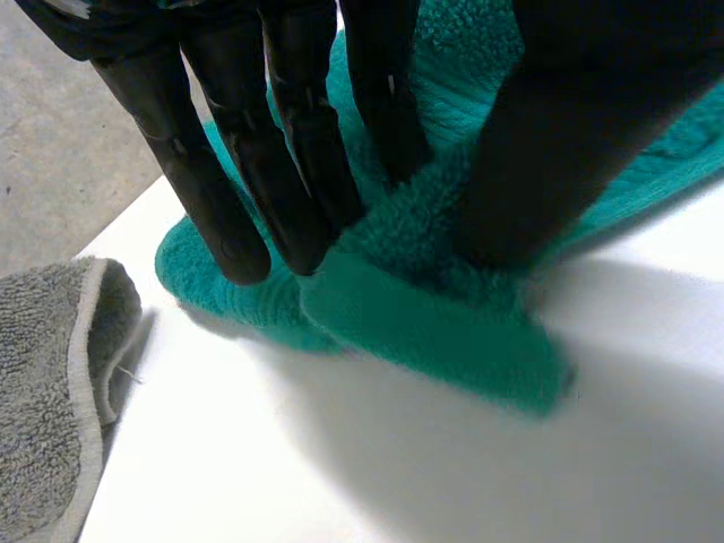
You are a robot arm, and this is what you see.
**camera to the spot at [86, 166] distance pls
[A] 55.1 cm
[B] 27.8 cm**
A

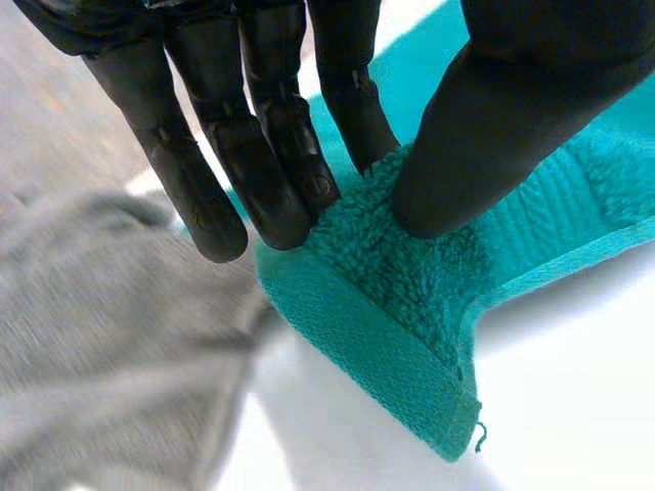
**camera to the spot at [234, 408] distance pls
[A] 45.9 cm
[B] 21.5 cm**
B

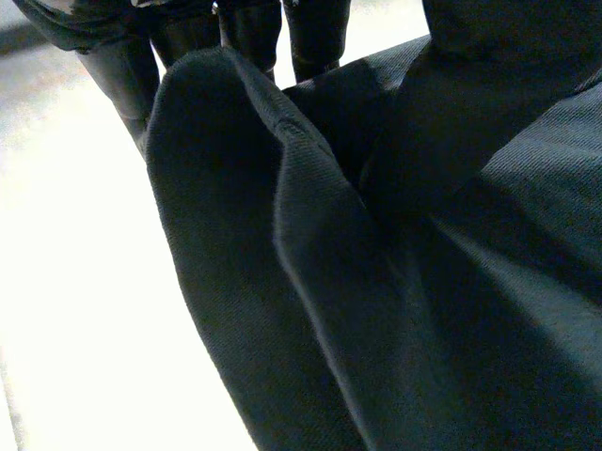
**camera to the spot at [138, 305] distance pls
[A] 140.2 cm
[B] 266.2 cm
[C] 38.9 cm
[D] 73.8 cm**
D

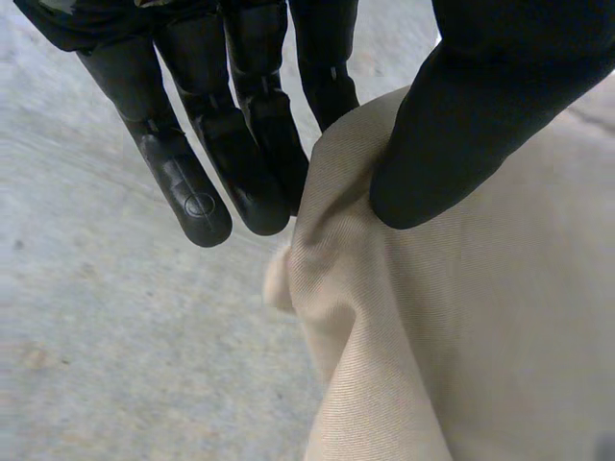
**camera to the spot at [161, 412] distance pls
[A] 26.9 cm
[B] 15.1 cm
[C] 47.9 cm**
C

